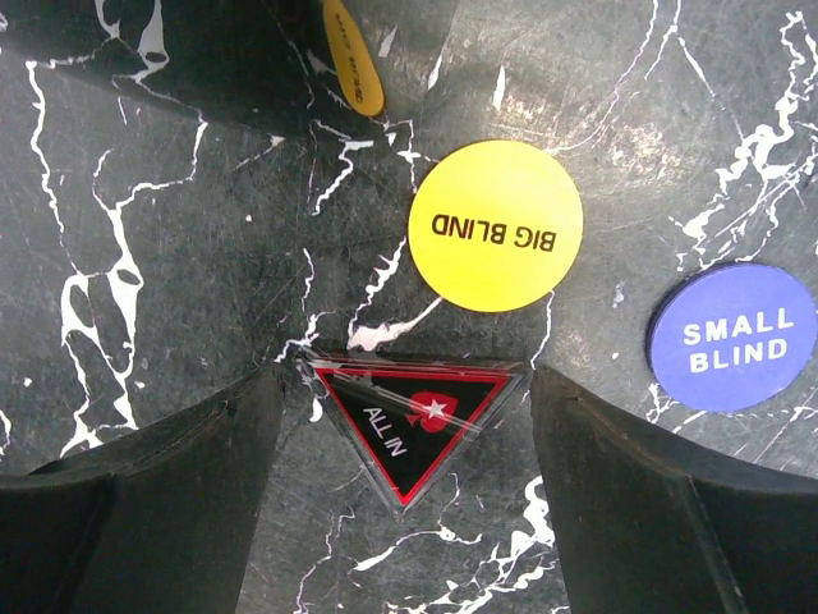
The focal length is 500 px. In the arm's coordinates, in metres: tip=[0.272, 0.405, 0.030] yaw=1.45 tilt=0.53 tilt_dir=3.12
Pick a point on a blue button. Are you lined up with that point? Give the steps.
Blue button: pixel (731, 339)
Going straight down, the gripper lands at: (405, 370)
Gap right in the picture ≈ 0.097 m
Gap up in the picture ≈ 0.011 m
Picture right, in the arm's axes = (cos(yaw), sin(yaw)) = (cos(1.45), sin(1.45)) = (0.121, 0.993)
Picture up, in the arm's axes = (-sin(yaw), cos(yaw)) = (-0.993, 0.121)
Move = gap right · picture right + gap up · picture up = 0.097 · (0.121, 0.993) + 0.011 · (-0.993, 0.121) = (0.001, 0.098) m
Goal = tip + move = (0.272, 0.405) + (0.001, 0.098) = (0.273, 0.503) m
Length of the move = √(0.001² + 0.098²) = 0.098 m
Lined up (within 0.02 m)? 0.098 ≥ 0.02, so no
